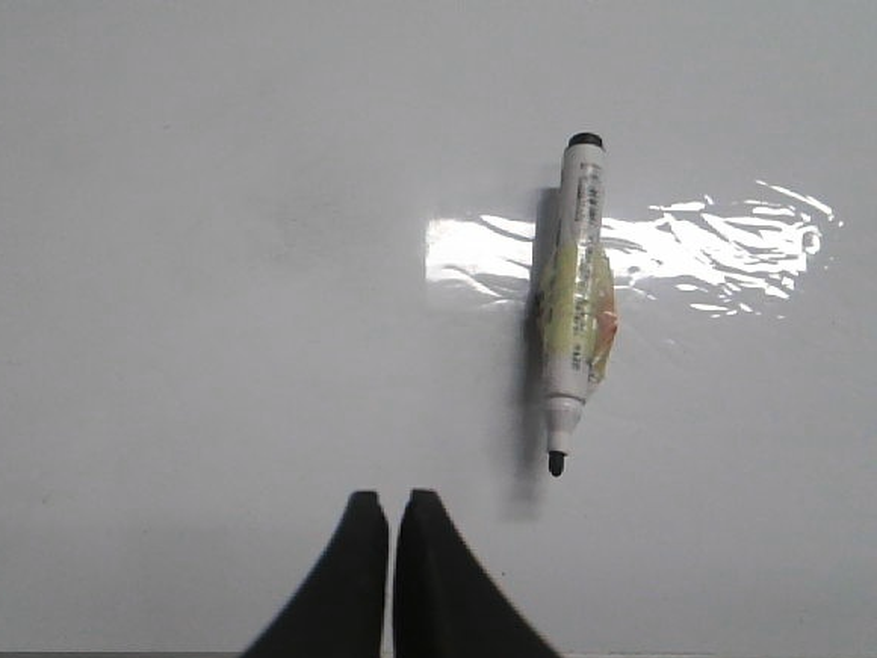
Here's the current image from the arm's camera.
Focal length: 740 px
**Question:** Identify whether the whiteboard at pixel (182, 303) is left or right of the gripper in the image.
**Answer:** left

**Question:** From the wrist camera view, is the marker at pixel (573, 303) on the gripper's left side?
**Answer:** no

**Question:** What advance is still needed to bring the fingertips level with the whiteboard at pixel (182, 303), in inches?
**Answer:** roughly 6.5 in

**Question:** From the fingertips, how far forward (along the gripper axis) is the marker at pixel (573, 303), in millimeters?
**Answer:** roughly 143 mm

